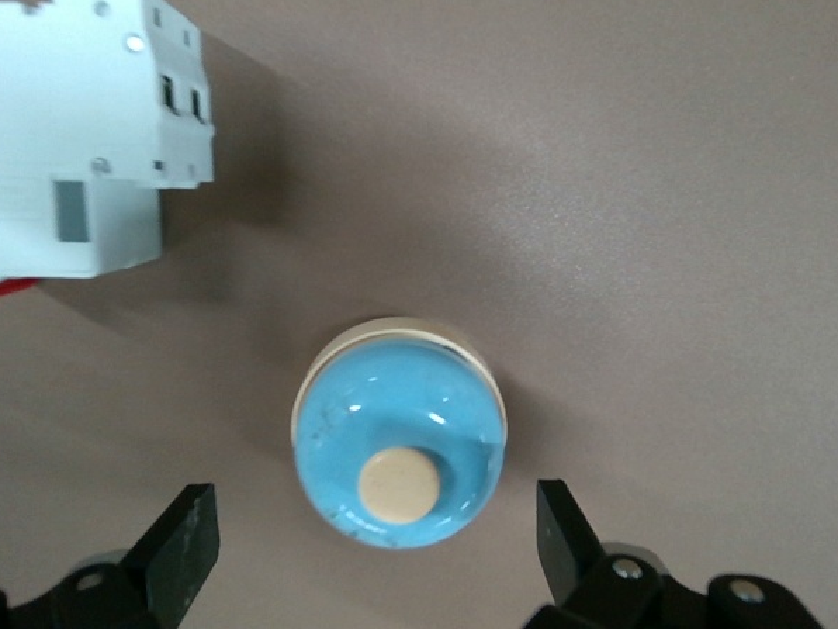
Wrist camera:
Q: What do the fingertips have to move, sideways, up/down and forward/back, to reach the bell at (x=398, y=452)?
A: Right by 1 cm, up by 2 cm, back by 3 cm.
